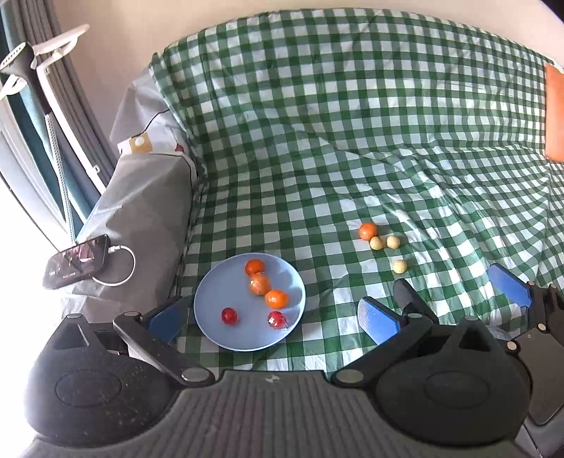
How far is the dark phone @ (76, 261) from the green-and-white checked cloth @ (317, 141)?
(A) 299.5 centimetres
(B) 136.6 centimetres
(C) 62.3 centimetres

(C)

Verify: the green-and-white checked cloth @ (317, 141) has smaller depth from the camera than the grey covered armrest @ (141, 211).
(A) No
(B) Yes

(A)

How far back from the lens is the dark phone @ (76, 261)?
(A) 34.3 centimetres
(B) 17.1 centimetres
(C) 8.5 centimetres
(D) 68.9 centimetres

(A)

Is the round pale-blue plate @ (212, 310) or the spot at (385, 48) the nearer one?
(A) the round pale-blue plate @ (212, 310)
(B) the spot at (385, 48)

(A)

Please determine how far apart the round pale-blue plate @ (212, 310) and the grey covered armrest @ (141, 211) are.
(A) 45.4 centimetres
(B) 22.5 centimetres
(C) 91.7 centimetres

(B)

Tell me if the spot at (101, 262) is nearer to the camera than 19 centimetres.
(A) Yes
(B) No

(B)

Estimate how far the spot at (401, 179) lies from the spot at (385, 48) in the physical scene.
(A) 19.1 centimetres
(B) 75.3 centimetres
(C) 38.0 centimetres

(C)

Can you estimate how far the spot at (425, 49) is from the spot at (101, 262)?
(A) 419.5 centimetres
(B) 197.5 centimetres
(C) 93.0 centimetres
(D) 43.8 centimetres

(C)

